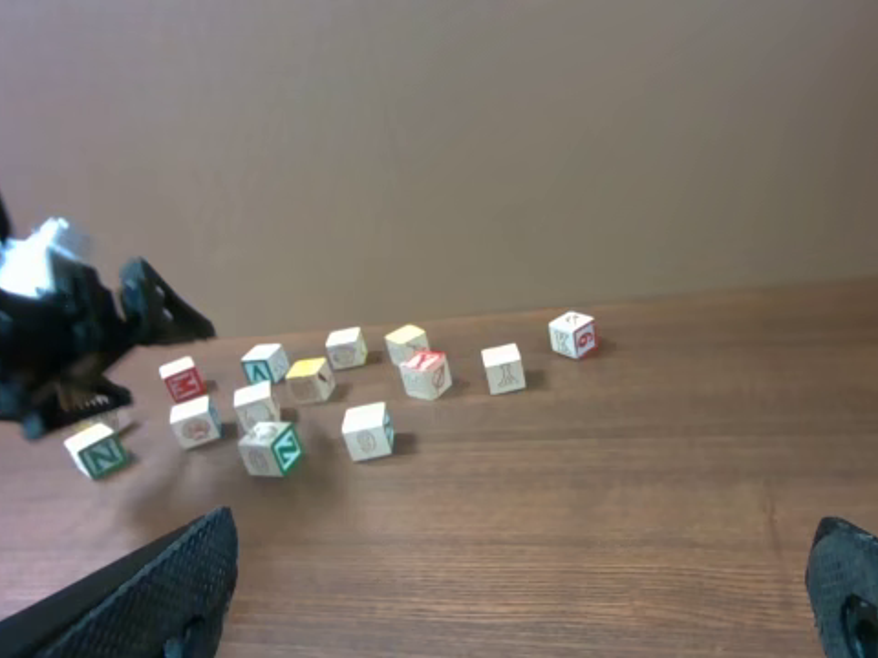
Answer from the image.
[request] Ignoring left-right and up-down, how far ahead of the fingers along the gripper's axis is the green-faced cube at (269, 445)? No need to be exact.
[reply] 0.28 metres
[request] How far sideways must you move the gripper to be aligned with the green-faced cube at (269, 445)? No need to be exact.
[reply] 0.18 metres left
